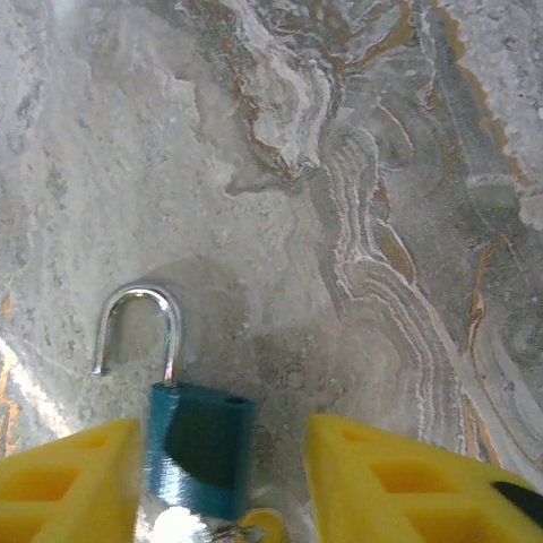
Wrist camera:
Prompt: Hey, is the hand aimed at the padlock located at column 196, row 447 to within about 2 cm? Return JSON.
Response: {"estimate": true}

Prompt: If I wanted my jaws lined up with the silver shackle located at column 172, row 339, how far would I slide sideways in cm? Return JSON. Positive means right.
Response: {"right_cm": -1.3}

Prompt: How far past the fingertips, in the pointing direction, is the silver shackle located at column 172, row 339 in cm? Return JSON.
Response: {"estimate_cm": 2.1}

